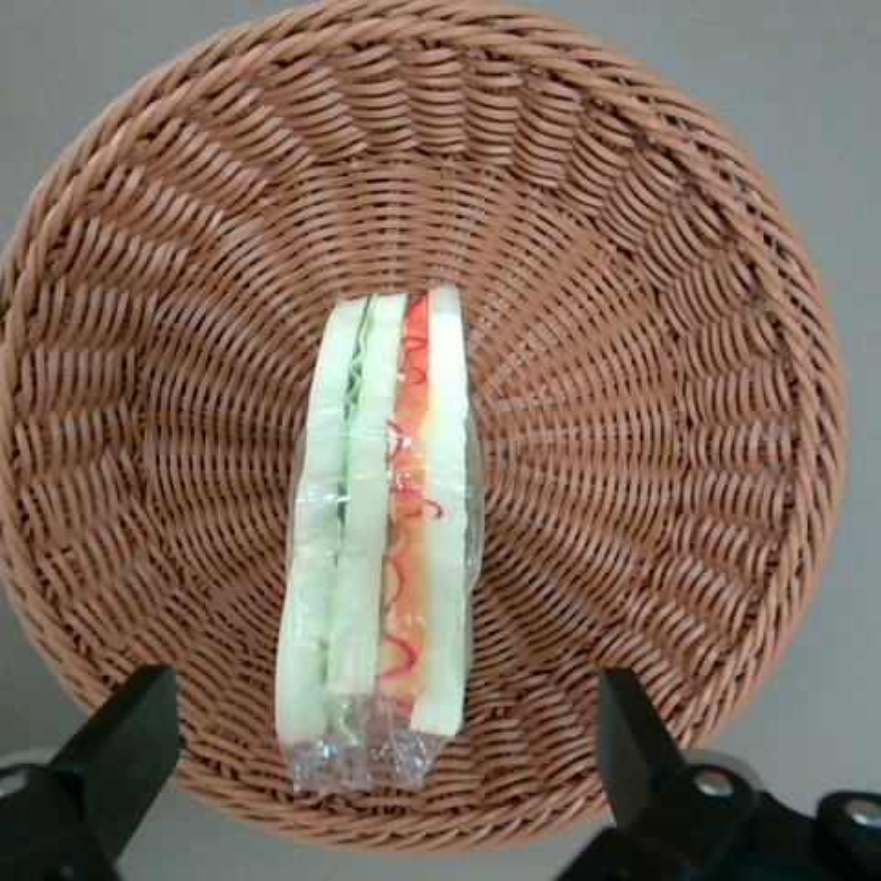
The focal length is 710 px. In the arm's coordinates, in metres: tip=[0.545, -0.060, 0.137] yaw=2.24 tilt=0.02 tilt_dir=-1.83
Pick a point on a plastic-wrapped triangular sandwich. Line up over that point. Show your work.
Plastic-wrapped triangular sandwich: at (377, 551)
Spot straight below the gripper: (398, 644)
Gap right in the image ≈ -0.007 m
Gap up in the image ≈ 0.021 m
Image right, in the arm's axes = (cos(yaw), sin(yaw)) = (cos(2.24), sin(2.24)) = (-0.620, 0.784)
Image up, in the arm's axes = (-sin(yaw), cos(yaw)) = (-0.784, -0.620)
Move = gap right × image right + gap up × image up = -0.007 × (-0.620, 0.784) + 0.021 × (-0.784, -0.620) = (-0.012, -0.019) m
Target = tip + move = (0.545, -0.060) + (-0.012, -0.019) = (0.533, -0.079) m
Length of the move = √((-0.012)² + (-0.019)²) = 0.022 m
Lined up before moving (within 0.02 m)? 0.022 ≥ 0.02, so no
